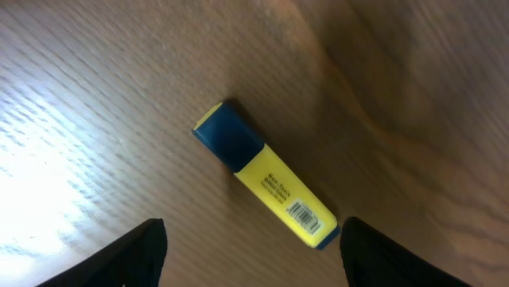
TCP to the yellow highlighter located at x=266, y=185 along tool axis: 5.3 centimetres
